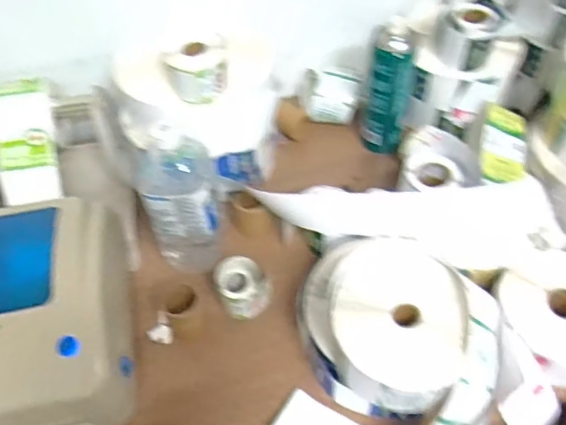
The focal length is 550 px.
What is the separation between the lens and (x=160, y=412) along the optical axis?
61.6 cm

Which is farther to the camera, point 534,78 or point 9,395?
point 534,78

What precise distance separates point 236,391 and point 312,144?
15.89 inches

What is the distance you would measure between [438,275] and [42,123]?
1.676ft

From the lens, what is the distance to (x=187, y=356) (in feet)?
2.132

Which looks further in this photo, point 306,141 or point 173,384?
point 306,141

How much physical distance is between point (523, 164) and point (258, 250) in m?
0.384

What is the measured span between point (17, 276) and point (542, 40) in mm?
729

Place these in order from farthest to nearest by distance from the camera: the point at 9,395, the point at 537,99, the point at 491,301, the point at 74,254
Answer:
the point at 537,99 → the point at 491,301 → the point at 74,254 → the point at 9,395

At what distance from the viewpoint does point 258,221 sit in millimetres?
726

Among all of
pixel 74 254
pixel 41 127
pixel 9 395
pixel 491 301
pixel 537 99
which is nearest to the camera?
pixel 9 395

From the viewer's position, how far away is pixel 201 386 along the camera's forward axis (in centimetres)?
62.8

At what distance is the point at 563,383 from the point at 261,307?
1.171 feet

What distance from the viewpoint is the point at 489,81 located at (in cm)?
76.0

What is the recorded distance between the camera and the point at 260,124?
0.723 metres

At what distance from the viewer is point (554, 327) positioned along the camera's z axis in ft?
1.958

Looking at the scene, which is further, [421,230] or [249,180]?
[249,180]

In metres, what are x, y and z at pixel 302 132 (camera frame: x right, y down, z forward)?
(0.032, -0.126, 0.862)

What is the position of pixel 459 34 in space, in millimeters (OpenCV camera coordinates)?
(241, -242, 733)

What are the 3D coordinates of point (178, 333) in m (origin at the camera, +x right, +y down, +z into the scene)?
(-0.124, 0.145, 0.667)

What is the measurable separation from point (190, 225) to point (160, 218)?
1.43 inches

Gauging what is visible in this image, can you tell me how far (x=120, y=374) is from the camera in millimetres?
548

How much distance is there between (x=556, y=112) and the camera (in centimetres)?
71.3
